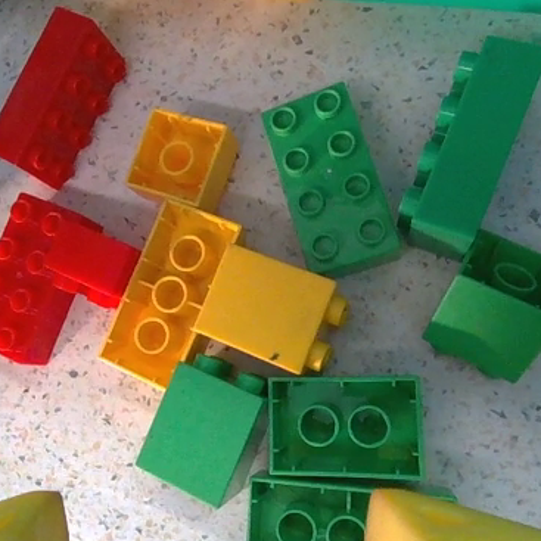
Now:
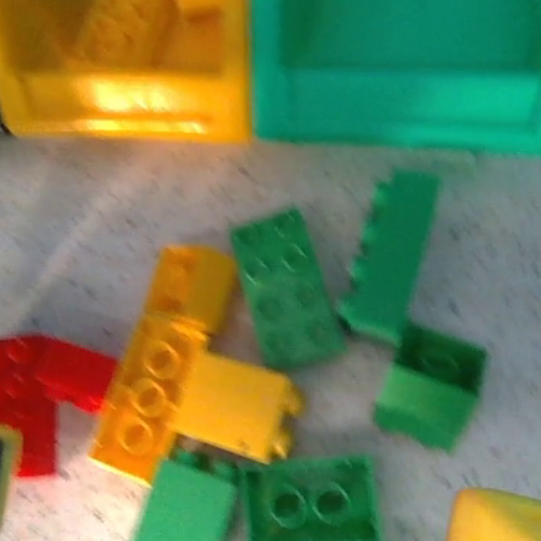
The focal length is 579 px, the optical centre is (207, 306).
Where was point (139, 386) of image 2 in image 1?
[159, 281]
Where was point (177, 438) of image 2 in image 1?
[198, 340]
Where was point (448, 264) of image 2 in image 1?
[536, 163]
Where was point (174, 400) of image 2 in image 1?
[198, 298]
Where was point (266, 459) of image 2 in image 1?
[298, 371]
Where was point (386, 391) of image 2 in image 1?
[445, 307]
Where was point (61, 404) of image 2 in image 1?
[72, 296]
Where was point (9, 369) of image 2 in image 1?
[19, 253]
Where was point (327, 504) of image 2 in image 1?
[363, 426]
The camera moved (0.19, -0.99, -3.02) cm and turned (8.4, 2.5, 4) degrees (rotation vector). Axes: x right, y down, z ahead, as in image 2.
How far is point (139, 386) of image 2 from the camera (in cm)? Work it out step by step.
Match in image 1: (159, 281)
Lens distortion: small
With the camera's turn undone = (159, 281) rotated by (-8.4, -2.5, -4) degrees = (134, 370)
Disparity in y = 370 - 386 = -16 px
Pixels from centre = 370 - 306 = 64 px
Depth = (focal length * move down - pixels from centre * move ahead) / disparity = (579 * (-0.99) - 64 * (-3.02)) / (-16) = (-573.21 - (-193.28)) / (-16) = -379.93 / (-16) = 23.7 cm
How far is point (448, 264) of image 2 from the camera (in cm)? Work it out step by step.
Match in image 1: (536, 163)
Lens distortion: small
With the camera's turn undone = (536, 163) rotated by (-8.4, -2.5, -4) degrees = (488, 232)
Disparity in x = 488 - 448 = 40 px
Pixels from centre = 488 - 207 = 281 px
Depth = (focal length * move right - pixels from centre * move ahead) / disparity = (579 * 0.19 - 281 * (-3.02)) / 40 = (110.01 - (-848.62)) / 40 = 958.63 / 40 = 24.0 cm
